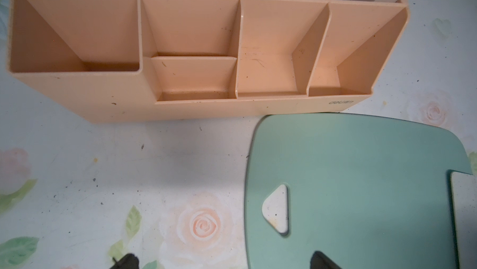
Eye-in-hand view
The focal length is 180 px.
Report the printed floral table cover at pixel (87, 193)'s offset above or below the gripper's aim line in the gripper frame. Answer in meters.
down: 0.039

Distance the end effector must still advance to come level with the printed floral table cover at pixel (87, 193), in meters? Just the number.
0.090

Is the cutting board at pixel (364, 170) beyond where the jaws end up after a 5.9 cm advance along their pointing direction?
Yes

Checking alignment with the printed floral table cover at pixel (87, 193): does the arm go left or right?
left

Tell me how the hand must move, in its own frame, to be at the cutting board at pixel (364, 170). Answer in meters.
right: 0.191 / down: 0.046 / forward: 0.143

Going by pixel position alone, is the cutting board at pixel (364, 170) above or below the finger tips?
Above

